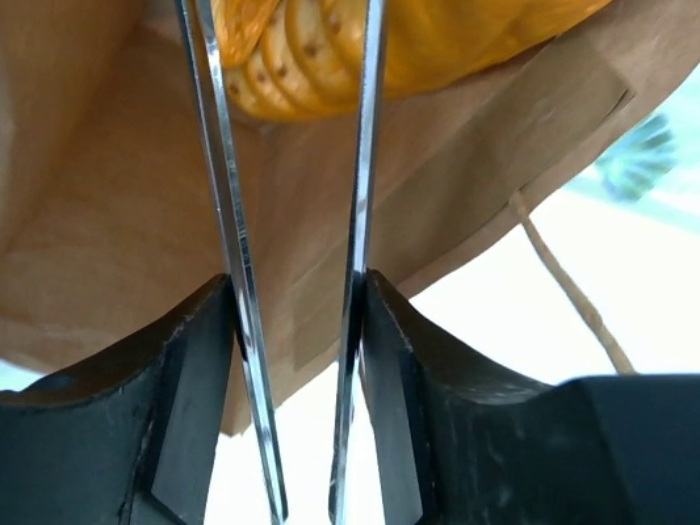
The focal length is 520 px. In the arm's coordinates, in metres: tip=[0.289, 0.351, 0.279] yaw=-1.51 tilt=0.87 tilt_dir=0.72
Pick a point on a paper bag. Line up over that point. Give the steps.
Paper bag: at (79, 232)
Spot straight below the gripper: (393, 236)
Offset right in the image ≈ -0.136 m
Offset up in the image ≈ -0.008 m
Image right, in the arm's axes = (cos(yaw), sin(yaw)) = (cos(-1.51), sin(-1.51)) = (0.061, -0.998)
Image up, in the arm's axes = (-sin(yaw), cos(yaw)) = (0.998, 0.061)
Move = offset right × image right + offset up × image up = -0.136 × (0.061, -0.998) + (-0.008) × (0.998, 0.061) = (-0.016, 0.135) m
New position = tip + move = (0.289, 0.351) + (-0.016, 0.135) = (0.273, 0.486) m
Distance to move = √((-0.016)² + 0.135²) = 0.136 m
Lined up before moving (within 0.02 m)? 0.136 ≥ 0.02, so no
